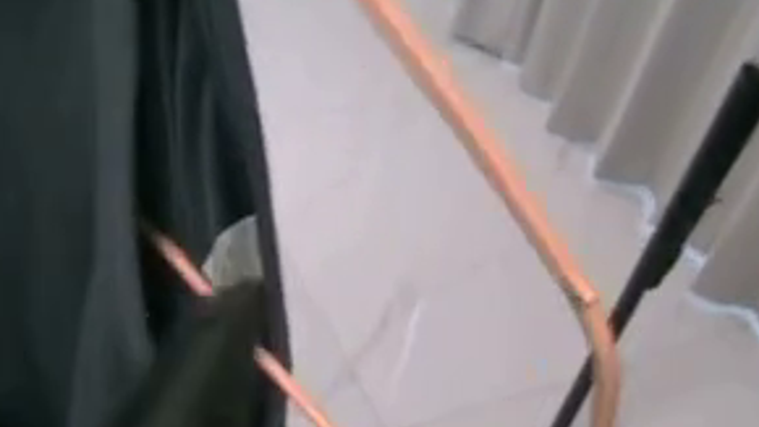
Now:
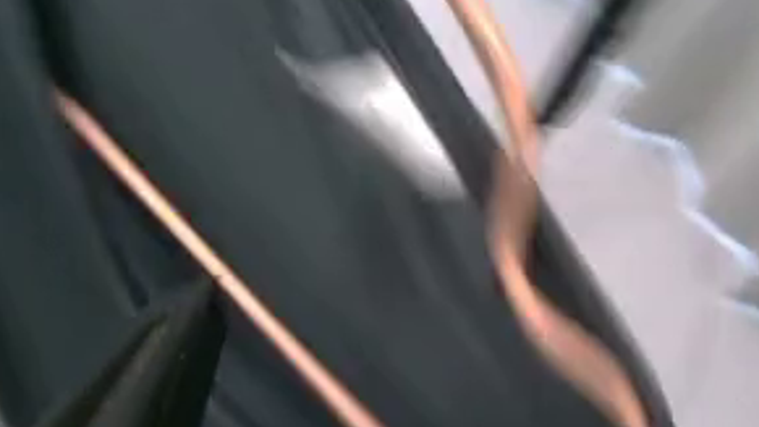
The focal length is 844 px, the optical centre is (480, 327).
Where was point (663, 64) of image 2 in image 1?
[729, 240]
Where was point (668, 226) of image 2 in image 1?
[753, 391]
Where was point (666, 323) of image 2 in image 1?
out of view
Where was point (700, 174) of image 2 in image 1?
out of view
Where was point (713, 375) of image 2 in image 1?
out of view
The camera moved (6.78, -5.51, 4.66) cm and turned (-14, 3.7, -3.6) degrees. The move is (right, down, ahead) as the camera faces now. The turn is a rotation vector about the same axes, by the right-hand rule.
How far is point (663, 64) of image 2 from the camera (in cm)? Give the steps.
In image 1: (729, 240)
Lens distortion: small
Corrected for the turn = (729, 240) rotated by (14, -3.7, 3.6) degrees = (694, 41)
Disparity in x = 694 - 663 = 31 px
Pixels from centre = 694 - 480 = 214 px
Depth = (focal length × move right - pixels from centre × move ahead) / disparity = (844 × 6.78 - 214 × 4.66) / 31 = (5722.32 - 997.24) / 31 = 4725.08 / 31 = 152.4 cm
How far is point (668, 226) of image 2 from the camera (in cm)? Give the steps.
In image 1: (753, 391)
Lens distortion: small
Corrected for the turn = (753, 391) rotated by (14, -3.7, 3.6) degrees = (698, 199)
Disparity in x = 698 - 668 = 30 px
Pixels from centre = 698 - 480 = 218 px
Depth = (focal length × move right - pixels from centre × move ahead) / disparity = (844 × 6.78 - 218 × 4.66) / 30 = (5722.32 - 1015.88) / 30 = 4706.44 / 30 = 156.9 cm
